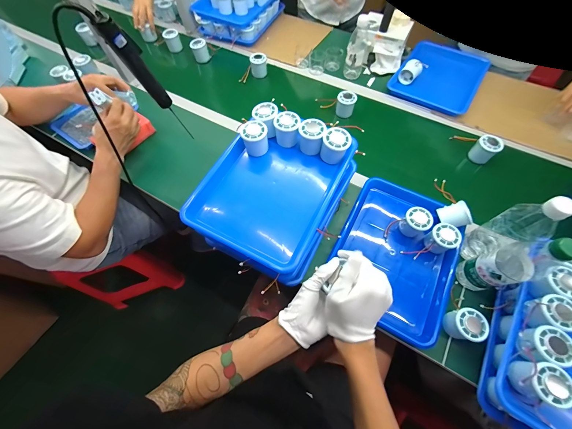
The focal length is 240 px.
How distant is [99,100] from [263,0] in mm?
785

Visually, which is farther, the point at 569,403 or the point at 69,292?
the point at 69,292

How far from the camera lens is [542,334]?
1.273ft

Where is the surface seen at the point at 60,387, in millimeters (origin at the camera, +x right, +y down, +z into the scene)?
(-1136, 872, 1233)

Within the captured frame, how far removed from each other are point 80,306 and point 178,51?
4.396ft

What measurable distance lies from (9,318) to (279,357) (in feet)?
4.861

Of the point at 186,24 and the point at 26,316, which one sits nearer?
the point at 186,24

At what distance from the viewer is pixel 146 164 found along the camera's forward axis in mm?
763

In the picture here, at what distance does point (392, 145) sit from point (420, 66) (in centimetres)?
31.0

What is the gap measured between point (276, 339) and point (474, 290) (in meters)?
0.456

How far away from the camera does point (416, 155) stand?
99.8cm

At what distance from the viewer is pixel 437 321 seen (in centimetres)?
48.1

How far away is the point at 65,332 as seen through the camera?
49.21 inches

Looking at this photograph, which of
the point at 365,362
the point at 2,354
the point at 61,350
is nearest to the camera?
the point at 365,362

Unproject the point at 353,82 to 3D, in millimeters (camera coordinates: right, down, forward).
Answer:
(237, -465, 864)

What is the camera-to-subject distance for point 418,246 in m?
0.605

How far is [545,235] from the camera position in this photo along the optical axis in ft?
1.365

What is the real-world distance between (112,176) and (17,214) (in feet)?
0.641

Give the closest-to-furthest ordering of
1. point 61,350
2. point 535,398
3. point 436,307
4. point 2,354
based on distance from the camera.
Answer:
point 535,398
point 436,307
point 2,354
point 61,350

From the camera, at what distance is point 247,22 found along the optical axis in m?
0.941

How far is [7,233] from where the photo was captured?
48.4 centimetres

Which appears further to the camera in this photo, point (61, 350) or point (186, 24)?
point (61, 350)

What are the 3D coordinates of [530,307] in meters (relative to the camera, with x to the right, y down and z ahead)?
(0.421, 0.161, 0.421)
